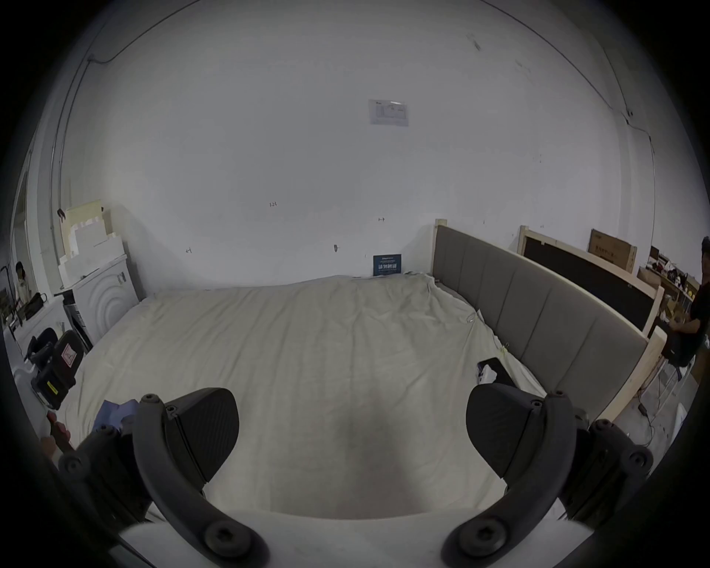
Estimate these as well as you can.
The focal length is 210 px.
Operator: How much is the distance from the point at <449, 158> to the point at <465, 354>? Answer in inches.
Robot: 43.3in
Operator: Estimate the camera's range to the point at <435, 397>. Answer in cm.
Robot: 47.2cm
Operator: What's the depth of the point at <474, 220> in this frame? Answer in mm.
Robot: 1212mm
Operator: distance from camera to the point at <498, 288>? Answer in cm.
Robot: 62.4cm
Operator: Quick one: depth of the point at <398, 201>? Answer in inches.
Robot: 44.3in
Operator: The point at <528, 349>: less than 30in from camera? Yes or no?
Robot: Yes
